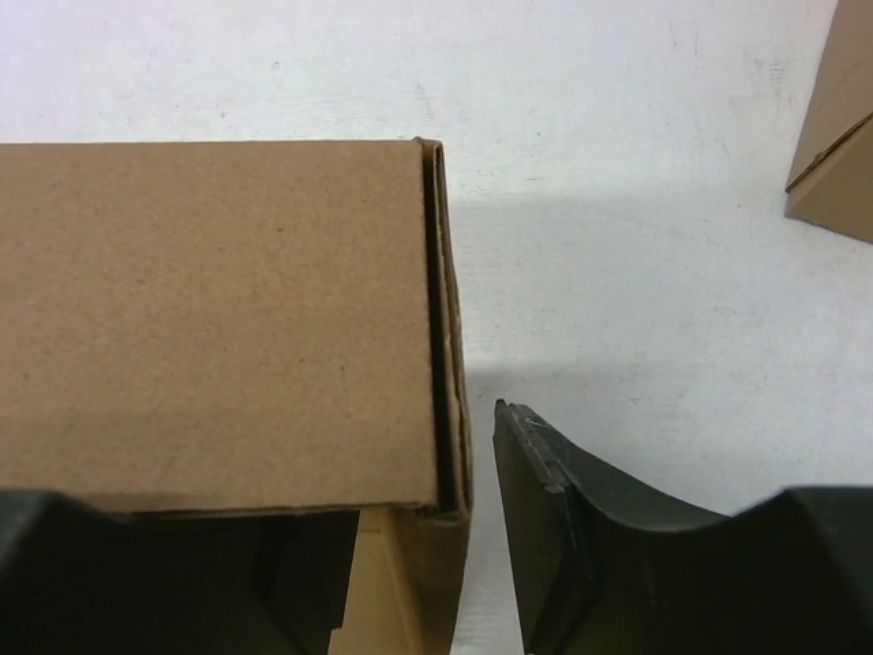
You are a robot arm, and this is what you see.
how far do I still have to push forward to be even with the cardboard at column 828, row 184
Tell me briefly.
Answer:
93 millimeters in the pointing direction.
In 3D, how far are the fingertips from the box at column 232, row 337? Answer in a sentence.
Answer:
Distance is 85 millimeters.
Is the cardboard at column 828, row 184 found on the right side of the jaws from the camera's view?
Answer:
yes
